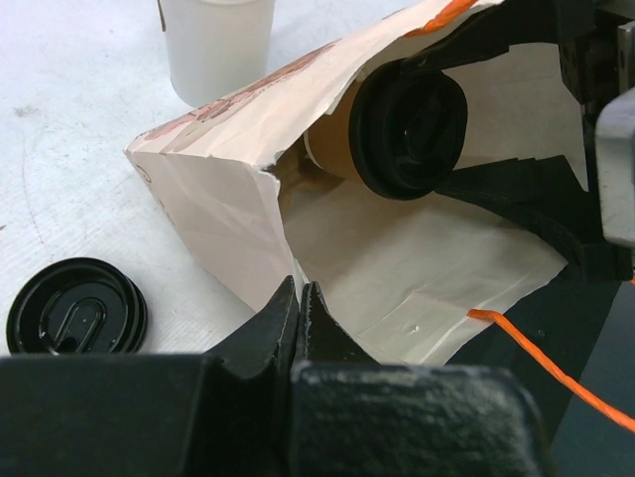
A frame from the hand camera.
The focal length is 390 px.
how far do the fingers have to go forward to get to the black lid at <409, 119>
Report lengths in inches. Return JSON. -> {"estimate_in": 5.0}
Camera view: the black lid at <409, 119> left or right of the gripper? Return JSON. -> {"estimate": "right"}
